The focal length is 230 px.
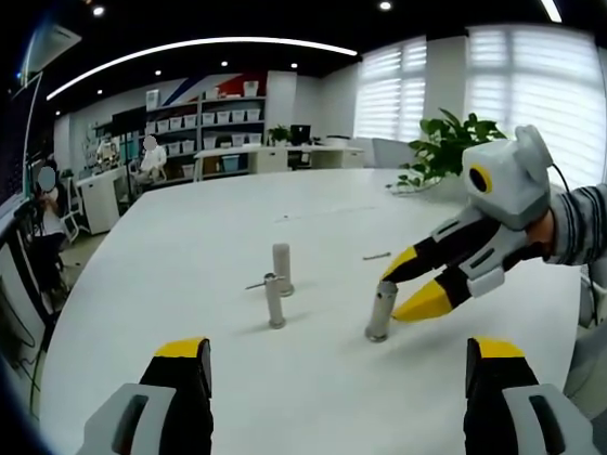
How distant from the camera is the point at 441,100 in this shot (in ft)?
7.295

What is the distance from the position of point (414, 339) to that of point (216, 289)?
252 mm

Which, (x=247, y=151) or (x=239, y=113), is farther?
(x=239, y=113)

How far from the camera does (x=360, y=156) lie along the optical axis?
10.594 feet

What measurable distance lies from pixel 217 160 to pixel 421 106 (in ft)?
12.711

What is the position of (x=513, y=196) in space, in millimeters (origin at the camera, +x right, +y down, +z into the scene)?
(152, -26, 115)

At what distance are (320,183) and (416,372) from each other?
2.534ft

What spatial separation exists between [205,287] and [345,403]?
229 mm

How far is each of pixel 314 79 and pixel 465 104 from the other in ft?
14.076

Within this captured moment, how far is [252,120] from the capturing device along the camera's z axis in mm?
4613

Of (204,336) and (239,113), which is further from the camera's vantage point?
(239,113)

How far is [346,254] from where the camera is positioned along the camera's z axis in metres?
0.372

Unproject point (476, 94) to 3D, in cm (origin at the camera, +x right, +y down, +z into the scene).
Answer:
(191.2, -160.8, 174.9)

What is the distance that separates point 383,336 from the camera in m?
0.204

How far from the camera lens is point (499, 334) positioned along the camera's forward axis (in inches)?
7.03

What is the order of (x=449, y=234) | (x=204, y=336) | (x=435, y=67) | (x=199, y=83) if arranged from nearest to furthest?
(x=449, y=234) < (x=204, y=336) < (x=435, y=67) < (x=199, y=83)

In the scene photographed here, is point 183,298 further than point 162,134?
No

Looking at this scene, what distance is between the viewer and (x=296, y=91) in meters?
5.030

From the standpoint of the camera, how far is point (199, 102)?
4.081 m

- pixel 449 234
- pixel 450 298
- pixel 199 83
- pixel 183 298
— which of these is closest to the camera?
pixel 450 298

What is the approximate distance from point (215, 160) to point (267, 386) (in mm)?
4849

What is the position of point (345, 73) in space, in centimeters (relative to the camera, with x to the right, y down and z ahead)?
(80.7, -348.5, 423.7)

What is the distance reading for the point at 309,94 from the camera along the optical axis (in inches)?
203.60
